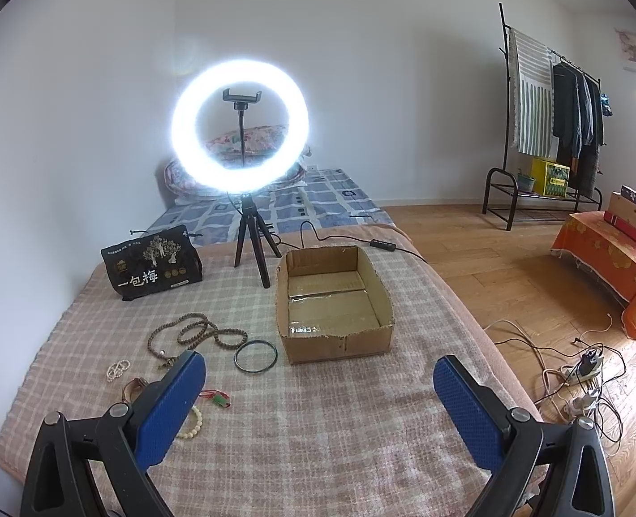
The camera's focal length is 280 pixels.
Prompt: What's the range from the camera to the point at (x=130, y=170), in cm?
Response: Approximately 92.9cm

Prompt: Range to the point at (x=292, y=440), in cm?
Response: Approximately 28.8cm

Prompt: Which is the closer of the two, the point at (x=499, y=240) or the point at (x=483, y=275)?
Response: The point at (x=483, y=275)

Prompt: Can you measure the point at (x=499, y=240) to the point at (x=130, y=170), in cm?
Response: Approximately 199.5cm

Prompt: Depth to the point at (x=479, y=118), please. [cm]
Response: Approximately 169.0cm

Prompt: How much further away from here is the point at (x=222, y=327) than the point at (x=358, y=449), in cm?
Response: Approximately 20.9cm

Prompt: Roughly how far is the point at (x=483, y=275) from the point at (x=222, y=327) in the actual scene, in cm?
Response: Approximately 115.6cm

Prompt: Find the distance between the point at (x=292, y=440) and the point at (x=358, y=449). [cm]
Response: Approximately 8.3cm

